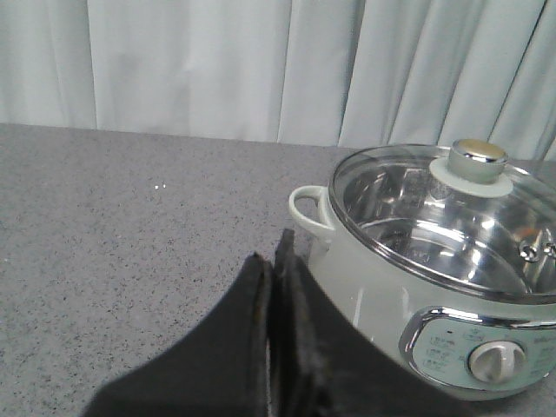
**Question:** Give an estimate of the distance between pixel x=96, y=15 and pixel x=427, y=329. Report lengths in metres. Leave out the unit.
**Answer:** 0.628

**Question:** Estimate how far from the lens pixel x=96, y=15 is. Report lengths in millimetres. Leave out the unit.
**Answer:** 650

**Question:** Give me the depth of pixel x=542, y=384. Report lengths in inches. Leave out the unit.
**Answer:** 15.5

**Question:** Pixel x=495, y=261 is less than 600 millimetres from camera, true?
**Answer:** yes

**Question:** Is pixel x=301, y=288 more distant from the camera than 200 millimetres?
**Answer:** no

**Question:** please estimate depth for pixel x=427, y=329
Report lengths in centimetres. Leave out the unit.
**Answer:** 31.3

